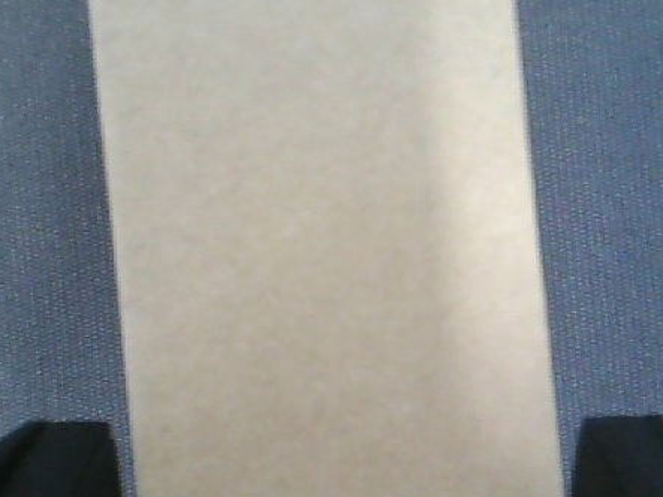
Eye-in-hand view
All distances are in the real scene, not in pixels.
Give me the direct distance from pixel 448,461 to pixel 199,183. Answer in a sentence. Pixel 448,461 and pixel 199,183 sit about 0.05 m from each other.
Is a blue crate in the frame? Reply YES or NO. NO
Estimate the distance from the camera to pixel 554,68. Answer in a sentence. Measured from the camera, pixel 554,68 is 0.24 m away.
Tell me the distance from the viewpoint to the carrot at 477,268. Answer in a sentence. I don't see a carrot.
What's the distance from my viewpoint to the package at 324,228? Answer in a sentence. Seen from the camera, the package at 324,228 lies at a depth of 0.10 m.
